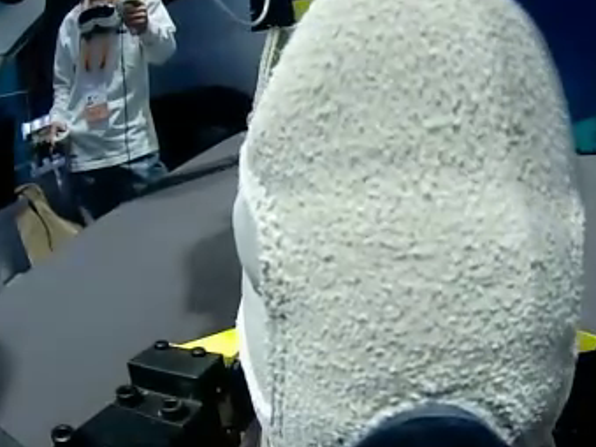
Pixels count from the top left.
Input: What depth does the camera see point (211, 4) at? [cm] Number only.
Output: 239.8
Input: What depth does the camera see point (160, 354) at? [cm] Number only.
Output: 8.6
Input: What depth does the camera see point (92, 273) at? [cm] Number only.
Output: 28.5
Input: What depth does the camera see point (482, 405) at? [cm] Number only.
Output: 4.9
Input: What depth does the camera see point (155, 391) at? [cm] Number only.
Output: 7.6
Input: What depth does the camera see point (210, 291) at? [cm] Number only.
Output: 23.1
